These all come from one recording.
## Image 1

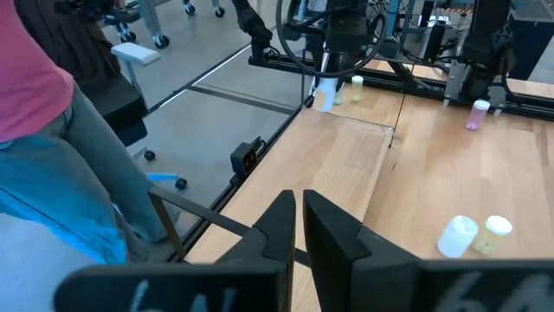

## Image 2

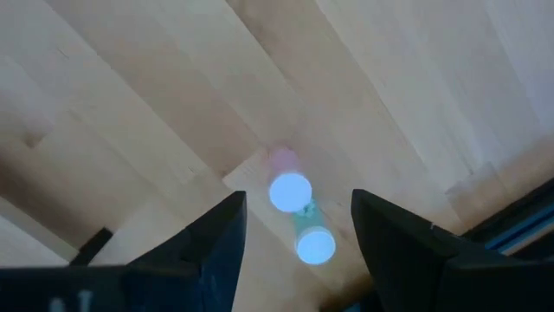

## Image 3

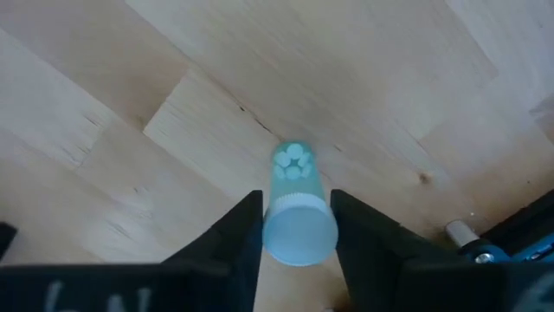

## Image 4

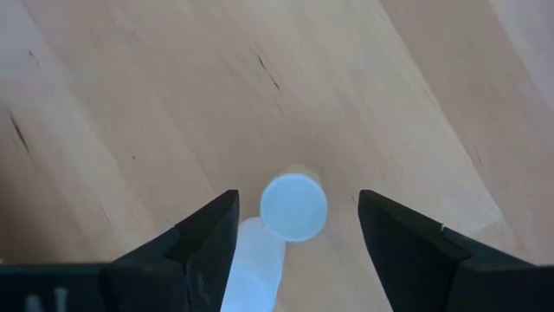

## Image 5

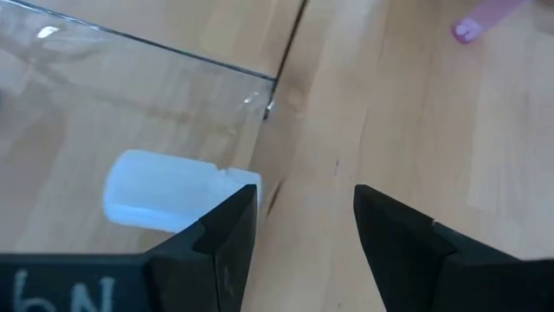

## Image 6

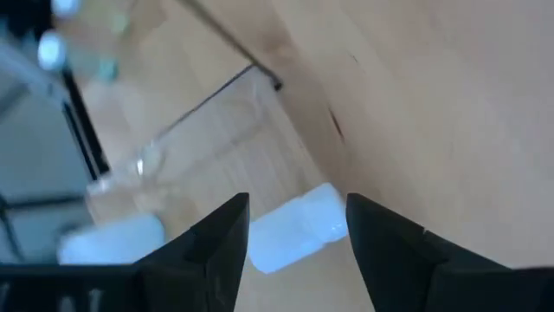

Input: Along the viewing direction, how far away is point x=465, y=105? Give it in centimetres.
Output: 19.5
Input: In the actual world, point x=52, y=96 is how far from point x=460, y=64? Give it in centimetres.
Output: 40.5
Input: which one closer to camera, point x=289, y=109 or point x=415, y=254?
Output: point x=415, y=254
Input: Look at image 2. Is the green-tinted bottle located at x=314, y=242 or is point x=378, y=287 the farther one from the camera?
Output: green-tinted bottle located at x=314, y=242
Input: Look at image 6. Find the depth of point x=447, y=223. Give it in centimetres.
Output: 19.8
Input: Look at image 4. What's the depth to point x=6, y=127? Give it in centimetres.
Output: 19.1
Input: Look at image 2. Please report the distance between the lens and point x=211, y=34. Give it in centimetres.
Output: 19.7
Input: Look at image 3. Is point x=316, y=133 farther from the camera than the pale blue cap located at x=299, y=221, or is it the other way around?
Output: point x=316, y=133
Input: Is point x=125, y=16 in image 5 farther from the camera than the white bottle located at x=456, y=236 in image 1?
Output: no
